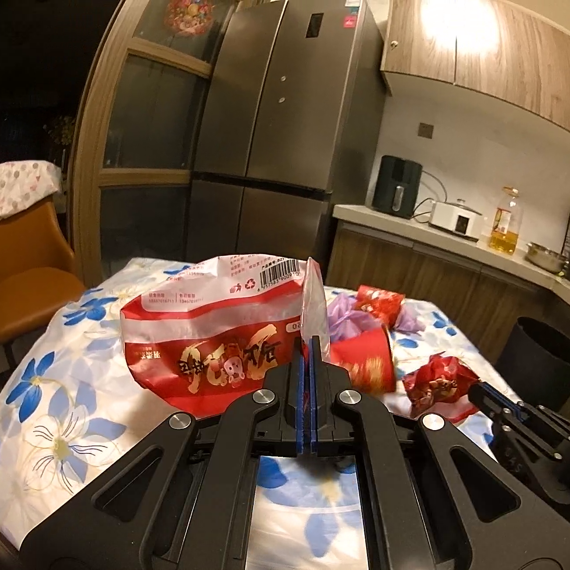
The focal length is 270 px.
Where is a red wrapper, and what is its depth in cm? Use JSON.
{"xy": [381, 303], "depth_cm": 40.8}
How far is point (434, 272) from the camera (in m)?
0.95
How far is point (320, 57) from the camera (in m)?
0.76
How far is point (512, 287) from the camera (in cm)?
81.9
